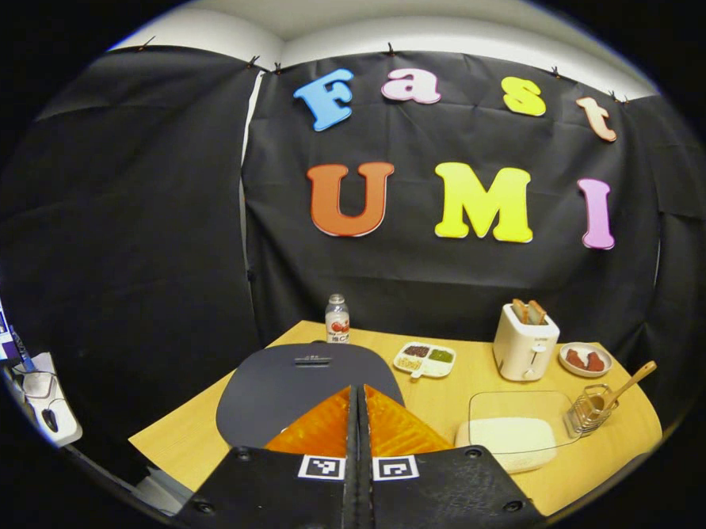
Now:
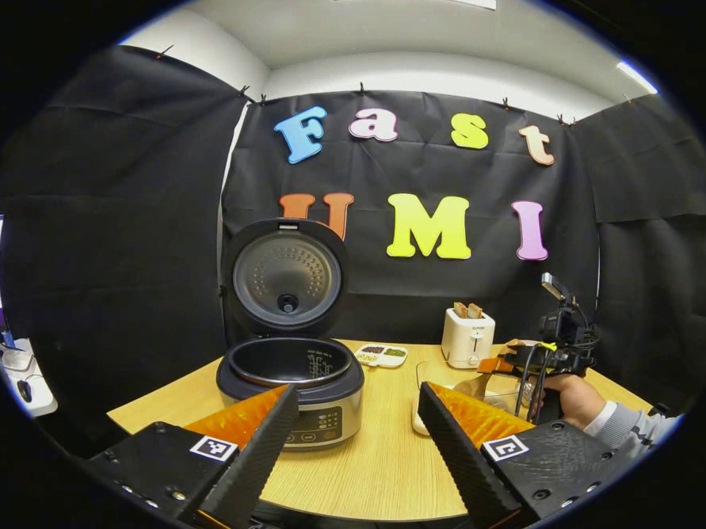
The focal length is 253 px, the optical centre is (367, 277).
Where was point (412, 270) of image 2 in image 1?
[464, 254]
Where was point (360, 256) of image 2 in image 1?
[404, 235]
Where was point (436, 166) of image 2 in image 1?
[489, 132]
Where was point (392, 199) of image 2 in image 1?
[440, 169]
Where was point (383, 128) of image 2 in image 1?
[423, 89]
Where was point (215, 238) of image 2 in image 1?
[238, 218]
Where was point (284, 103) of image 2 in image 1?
[302, 69]
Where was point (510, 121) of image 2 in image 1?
[565, 90]
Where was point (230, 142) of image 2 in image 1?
[245, 115]
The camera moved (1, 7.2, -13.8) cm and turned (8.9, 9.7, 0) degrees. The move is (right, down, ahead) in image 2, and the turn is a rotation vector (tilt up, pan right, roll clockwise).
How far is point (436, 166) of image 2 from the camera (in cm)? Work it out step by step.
In image 1: (489, 132)
Lens distortion: too large to triangulate
Estimated depth ~ 93.8 cm
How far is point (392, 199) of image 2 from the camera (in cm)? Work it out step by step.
In image 1: (440, 169)
Lens distortion: too large to triangulate
Estimated depth ~ 96.4 cm
